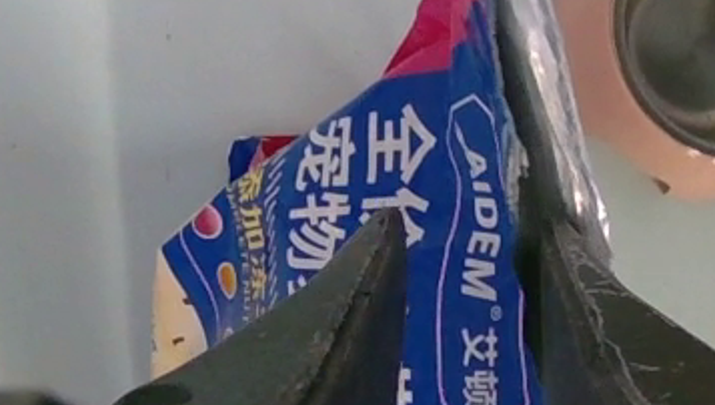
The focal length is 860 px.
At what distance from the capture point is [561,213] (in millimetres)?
152

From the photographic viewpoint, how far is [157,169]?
0.428m

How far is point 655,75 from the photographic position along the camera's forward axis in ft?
1.469

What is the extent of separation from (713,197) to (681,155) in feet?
0.212

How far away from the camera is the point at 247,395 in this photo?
79 mm

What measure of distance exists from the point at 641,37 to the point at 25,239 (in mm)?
323

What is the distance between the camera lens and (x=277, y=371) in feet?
0.283

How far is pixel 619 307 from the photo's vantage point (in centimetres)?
10.0

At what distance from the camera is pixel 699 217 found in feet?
1.508

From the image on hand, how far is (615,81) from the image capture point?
40.9 cm

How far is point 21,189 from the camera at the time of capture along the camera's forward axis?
420mm

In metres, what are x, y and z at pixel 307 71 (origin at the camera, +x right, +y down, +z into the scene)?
(-0.024, -0.067, 0.439)

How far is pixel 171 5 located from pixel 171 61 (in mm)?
28

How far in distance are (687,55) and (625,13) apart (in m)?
0.062

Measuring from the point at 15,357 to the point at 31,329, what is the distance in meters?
0.014

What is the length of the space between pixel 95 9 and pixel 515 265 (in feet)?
1.063

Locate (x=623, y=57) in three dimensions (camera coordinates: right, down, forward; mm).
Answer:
(131, -71, 405)

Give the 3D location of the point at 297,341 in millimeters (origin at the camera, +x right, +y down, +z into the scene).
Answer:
(-6, 15, 95)
